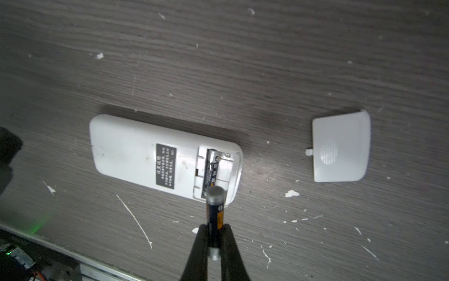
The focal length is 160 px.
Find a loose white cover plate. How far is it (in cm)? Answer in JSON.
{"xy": [340, 148], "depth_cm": 11.1}
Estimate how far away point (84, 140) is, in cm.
15.9
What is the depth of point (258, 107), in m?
0.118
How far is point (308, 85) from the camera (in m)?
0.107
